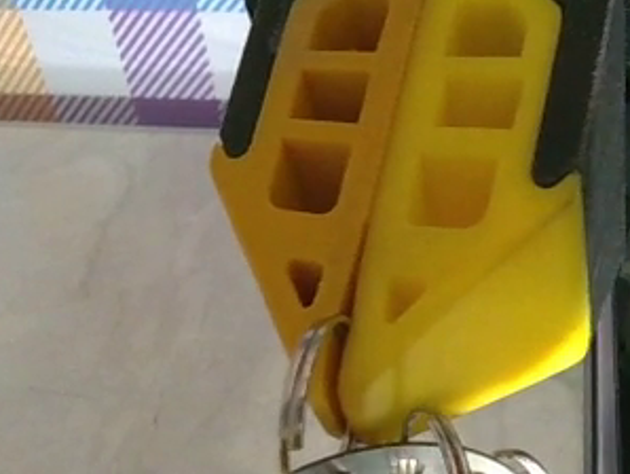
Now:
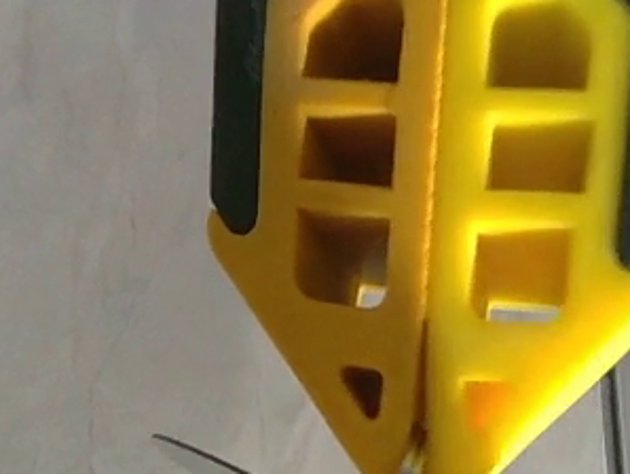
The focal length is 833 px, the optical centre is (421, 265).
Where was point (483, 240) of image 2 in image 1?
moved
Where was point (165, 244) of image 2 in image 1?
[182, 443]
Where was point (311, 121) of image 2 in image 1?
moved
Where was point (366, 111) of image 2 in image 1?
moved
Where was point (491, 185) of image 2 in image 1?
moved
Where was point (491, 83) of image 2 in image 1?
moved
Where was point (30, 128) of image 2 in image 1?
[82, 323]
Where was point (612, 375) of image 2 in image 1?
out of view
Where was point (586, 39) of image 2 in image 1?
moved
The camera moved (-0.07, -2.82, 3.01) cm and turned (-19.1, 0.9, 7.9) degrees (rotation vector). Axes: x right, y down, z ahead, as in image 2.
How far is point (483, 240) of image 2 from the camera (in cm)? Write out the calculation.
In image 1: it moved, so can't triangulate
Depth ≈ 8.6 cm
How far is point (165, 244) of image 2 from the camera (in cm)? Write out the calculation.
In image 1: (182, 443)
Lens distortion: small
With the camera's turn undone = (182, 443) rotated by (19.1, -0.9, -7.9) degrees = (180, 195)
Parallax in y = 195 - 244 = -49 px
Pixels from centre = 195 - 265 = -70 px
Depth = (focal length × move down - pixels from centre × move ahead) / parallax = (833 × (-2.82) - (-70) × 3.01) / (-49) = (-2349.06 - (-210.7)) / (-49) = -2138.36 / (-49) = 43.6 cm
